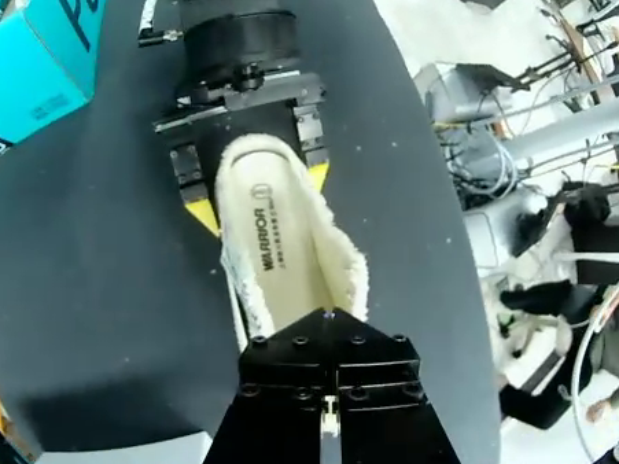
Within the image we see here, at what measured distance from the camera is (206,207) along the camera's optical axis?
21.3 cm

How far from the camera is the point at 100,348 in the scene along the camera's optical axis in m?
0.211

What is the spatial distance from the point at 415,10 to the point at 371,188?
5.465ft

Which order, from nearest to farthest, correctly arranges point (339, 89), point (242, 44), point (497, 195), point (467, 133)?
point (242, 44), point (339, 89), point (467, 133), point (497, 195)

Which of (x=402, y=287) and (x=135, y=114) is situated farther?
(x=402, y=287)

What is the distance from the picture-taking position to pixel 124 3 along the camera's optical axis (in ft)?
0.721

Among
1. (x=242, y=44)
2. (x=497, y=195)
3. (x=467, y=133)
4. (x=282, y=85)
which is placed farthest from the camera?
(x=497, y=195)

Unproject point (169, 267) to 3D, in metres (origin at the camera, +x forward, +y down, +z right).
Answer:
(0.236, 0.033, -0.125)

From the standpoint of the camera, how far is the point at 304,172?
230 mm

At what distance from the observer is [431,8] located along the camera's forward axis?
129.0 cm

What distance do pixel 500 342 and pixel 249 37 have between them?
5.474ft

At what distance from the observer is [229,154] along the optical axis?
21.7cm

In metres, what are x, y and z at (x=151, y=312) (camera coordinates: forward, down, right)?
(0.229, 0.075, -0.144)

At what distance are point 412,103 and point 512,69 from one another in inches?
80.48

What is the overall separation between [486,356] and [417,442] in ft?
1.226

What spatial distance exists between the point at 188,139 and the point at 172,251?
0.101 metres

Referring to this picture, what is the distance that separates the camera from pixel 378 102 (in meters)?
0.296

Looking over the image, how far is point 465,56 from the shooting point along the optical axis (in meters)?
1.332

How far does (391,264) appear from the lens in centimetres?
28.9

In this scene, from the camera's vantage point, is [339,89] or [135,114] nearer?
[135,114]

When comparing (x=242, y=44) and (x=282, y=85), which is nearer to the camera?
(x=242, y=44)

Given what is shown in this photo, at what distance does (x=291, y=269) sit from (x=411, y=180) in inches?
6.46

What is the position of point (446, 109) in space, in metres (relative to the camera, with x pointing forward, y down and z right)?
(0.860, -0.422, 0.474)
